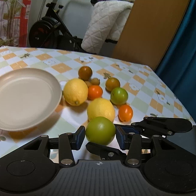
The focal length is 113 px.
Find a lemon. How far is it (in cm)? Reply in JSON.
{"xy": [101, 109], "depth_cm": 21.1}
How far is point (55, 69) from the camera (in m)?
0.334
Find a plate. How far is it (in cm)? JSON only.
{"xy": [6, 123], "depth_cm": 15.9}
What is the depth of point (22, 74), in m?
0.250
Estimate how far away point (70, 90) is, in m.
0.224
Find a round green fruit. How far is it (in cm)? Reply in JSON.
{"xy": [100, 130], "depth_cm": 14.6}
